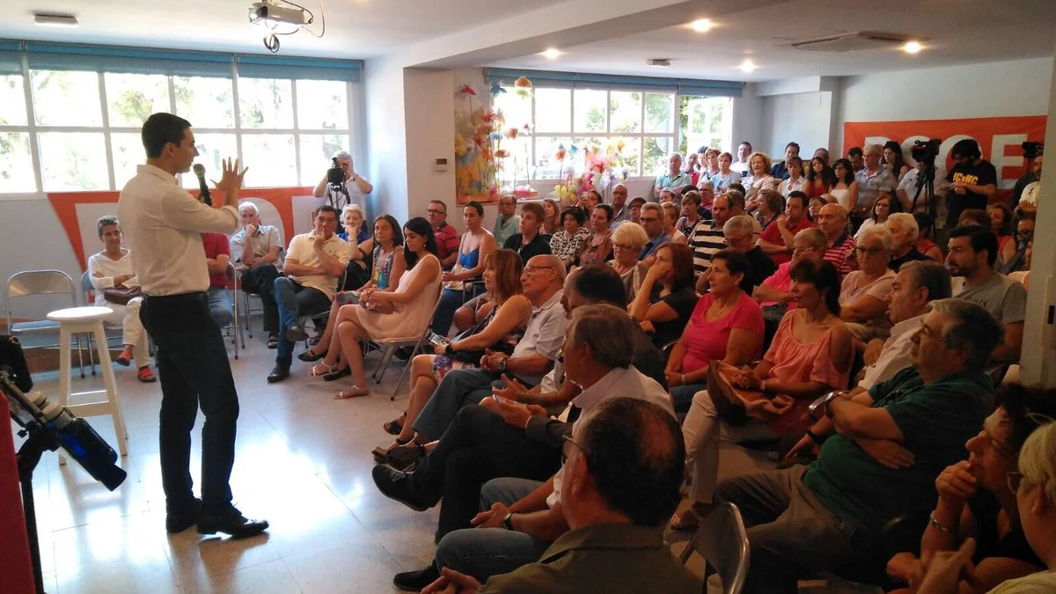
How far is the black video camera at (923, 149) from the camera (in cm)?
683.6
